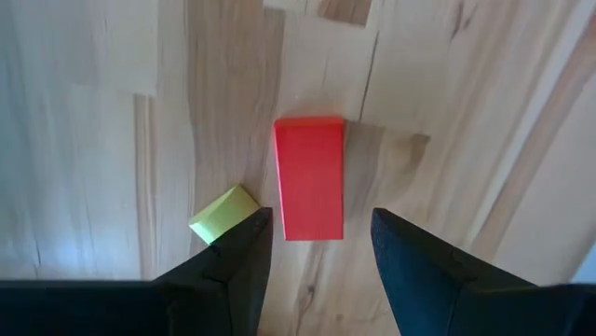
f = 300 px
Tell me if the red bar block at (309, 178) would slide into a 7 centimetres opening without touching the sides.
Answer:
yes
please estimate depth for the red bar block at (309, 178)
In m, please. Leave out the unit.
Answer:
0.138
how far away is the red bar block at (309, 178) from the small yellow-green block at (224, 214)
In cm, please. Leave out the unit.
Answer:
4.8
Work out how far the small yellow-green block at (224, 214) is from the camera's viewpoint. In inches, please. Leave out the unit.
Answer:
6.0
